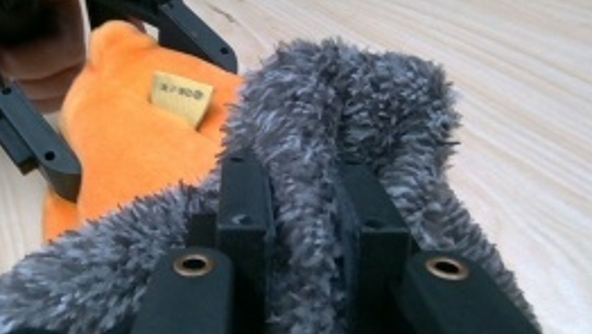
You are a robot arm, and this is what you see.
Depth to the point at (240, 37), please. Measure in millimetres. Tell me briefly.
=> Measured from the camera, the point at (240, 37) is 381 mm away.
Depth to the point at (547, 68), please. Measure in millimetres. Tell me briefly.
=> Measured from the camera, the point at (547, 68) is 305 mm away.
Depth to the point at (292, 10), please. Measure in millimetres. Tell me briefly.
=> Measured from the camera, the point at (292, 10) is 404 mm away.
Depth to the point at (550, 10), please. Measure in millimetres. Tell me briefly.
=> Measured from the camera, the point at (550, 10) is 353 mm away.
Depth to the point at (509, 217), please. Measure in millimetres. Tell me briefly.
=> Measured from the camera, the point at (509, 217) is 227 mm away.
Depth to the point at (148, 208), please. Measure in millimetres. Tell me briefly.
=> Measured from the camera, the point at (148, 208) is 90 mm away.
